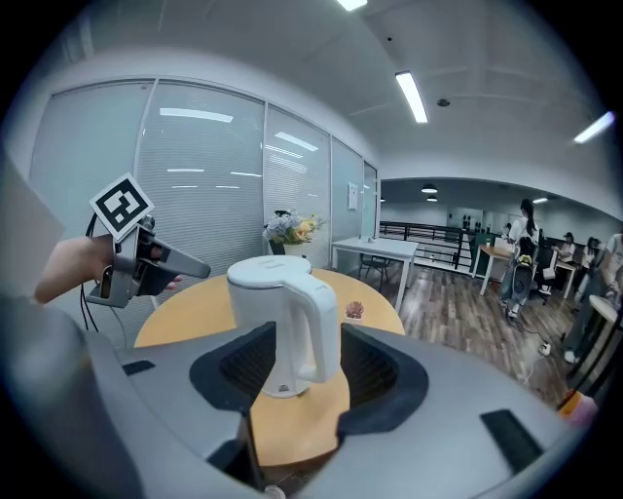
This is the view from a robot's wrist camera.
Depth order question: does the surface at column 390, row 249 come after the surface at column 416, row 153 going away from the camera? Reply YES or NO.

NO

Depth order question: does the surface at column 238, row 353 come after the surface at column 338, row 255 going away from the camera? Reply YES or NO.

NO

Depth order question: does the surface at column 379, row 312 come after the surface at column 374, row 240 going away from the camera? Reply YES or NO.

NO

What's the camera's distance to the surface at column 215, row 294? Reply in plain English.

The depth at the surface at column 215, row 294 is 2.1ft.

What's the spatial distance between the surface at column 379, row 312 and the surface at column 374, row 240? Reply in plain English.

distance from the surface at column 379, row 312 to the surface at column 374, row 240 is roughly 5.3ft

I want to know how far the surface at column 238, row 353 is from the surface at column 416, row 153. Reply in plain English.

distance from the surface at column 238, row 353 to the surface at column 416, row 153 is roughly 13.1ft

